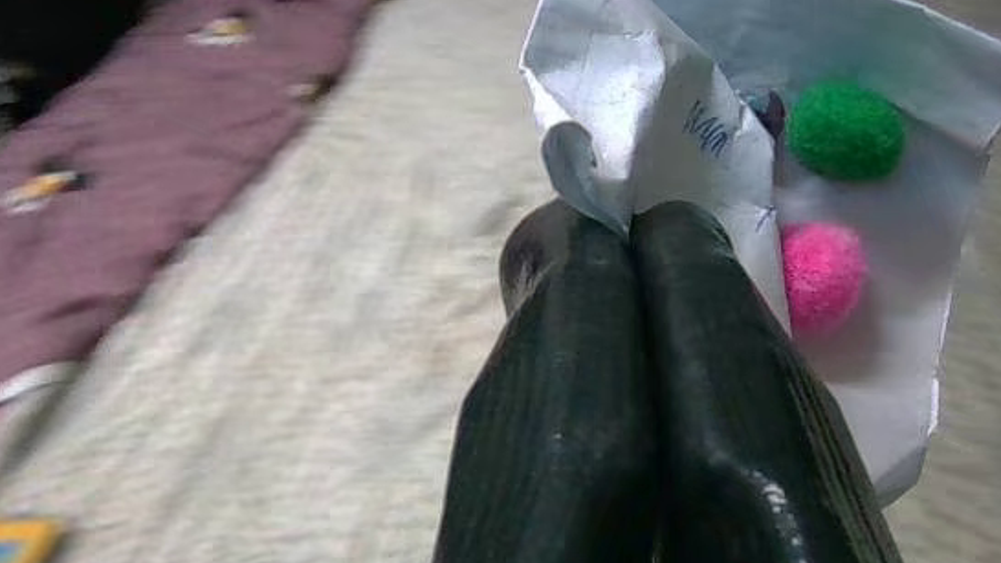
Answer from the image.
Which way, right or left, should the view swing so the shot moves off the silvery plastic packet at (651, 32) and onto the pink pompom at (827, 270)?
right

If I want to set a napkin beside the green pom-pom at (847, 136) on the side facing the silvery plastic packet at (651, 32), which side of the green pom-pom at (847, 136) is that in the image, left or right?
left

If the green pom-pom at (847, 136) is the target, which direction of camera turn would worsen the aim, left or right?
left

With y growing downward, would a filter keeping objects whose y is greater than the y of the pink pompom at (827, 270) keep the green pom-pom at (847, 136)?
no

